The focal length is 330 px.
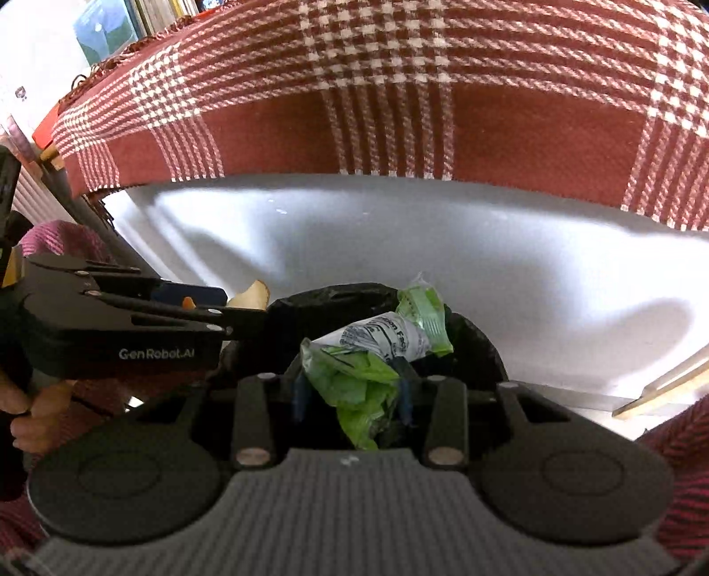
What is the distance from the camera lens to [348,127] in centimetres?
20.0

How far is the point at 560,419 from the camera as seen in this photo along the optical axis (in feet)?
0.214

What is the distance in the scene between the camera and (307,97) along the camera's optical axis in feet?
0.624

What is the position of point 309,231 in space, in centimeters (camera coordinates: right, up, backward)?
(-5.0, 6.2, -40.7)

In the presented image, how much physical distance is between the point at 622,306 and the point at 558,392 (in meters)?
0.288

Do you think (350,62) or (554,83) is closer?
(554,83)

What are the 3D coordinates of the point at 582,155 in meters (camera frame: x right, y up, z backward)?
(0.132, 0.072, -0.144)

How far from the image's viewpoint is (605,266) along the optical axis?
260mm

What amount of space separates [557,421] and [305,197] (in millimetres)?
333

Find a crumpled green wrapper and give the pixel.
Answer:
[371,368]

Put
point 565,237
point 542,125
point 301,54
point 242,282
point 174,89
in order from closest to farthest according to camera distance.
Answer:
point 542,125
point 301,54
point 174,89
point 565,237
point 242,282

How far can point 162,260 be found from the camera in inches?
27.49

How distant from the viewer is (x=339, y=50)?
0.156m

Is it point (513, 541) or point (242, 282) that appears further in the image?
point (242, 282)

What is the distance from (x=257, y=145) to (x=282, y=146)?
2.3 cm

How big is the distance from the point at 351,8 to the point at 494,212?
0.688 ft

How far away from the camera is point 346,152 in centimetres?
21.8

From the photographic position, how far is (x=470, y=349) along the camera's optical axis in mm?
303
